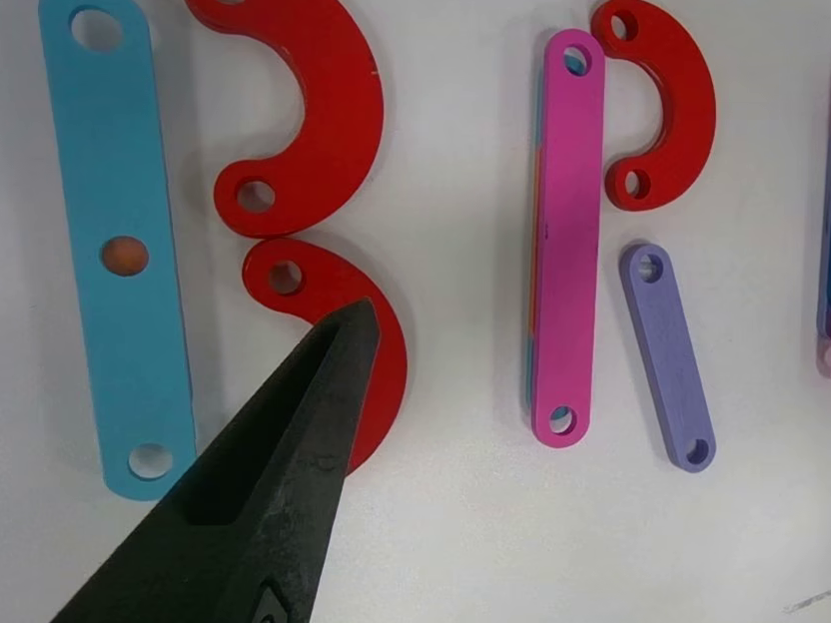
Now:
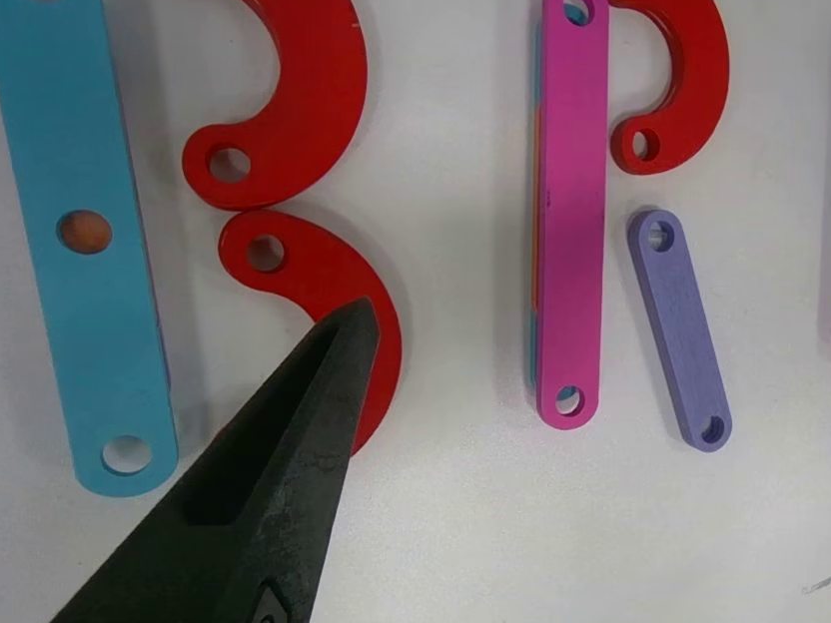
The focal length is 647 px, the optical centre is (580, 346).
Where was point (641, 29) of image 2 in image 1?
[635, 79]
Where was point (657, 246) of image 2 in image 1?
[647, 277]
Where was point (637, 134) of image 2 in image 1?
[630, 173]
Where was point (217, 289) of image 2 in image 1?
[239, 309]
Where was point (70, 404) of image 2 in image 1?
[102, 412]
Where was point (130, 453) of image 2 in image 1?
[152, 460]
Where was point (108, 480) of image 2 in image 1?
[133, 485]
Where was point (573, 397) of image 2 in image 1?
[566, 417]
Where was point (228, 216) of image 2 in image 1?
[252, 243]
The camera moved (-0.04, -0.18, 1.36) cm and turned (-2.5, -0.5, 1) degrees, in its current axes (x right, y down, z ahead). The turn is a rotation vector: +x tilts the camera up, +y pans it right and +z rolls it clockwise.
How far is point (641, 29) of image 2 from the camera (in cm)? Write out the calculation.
Match in image 1: (635, 79)
Lens distortion: small
Corrected for the turn = (635, 79) rotated by (2.5, 0.5, -1) degrees = (637, 44)
Parallax in y = 44 - 29 = 15 px
Pixels from centre = 44 - 346 = -302 px
Depth = (focal length · move down - pixels from centre · move ahead) / parallax = (647 · (-0.18) - (-302) · 1.36) / 15 = (-116.46 - (-410.72)) / 15 = 294.26 / 15 = 19.6 cm
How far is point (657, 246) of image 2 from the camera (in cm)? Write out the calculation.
Match in image 1: (647, 277)
Lens distortion: small
Corrected for the turn = (647, 277) rotated by (2.5, 0.5, -1) degrees = (652, 247)
Parallax in x = 652 - 657 = -5 px, too small to triangulate
Estimated depth ≈ 21.3 cm
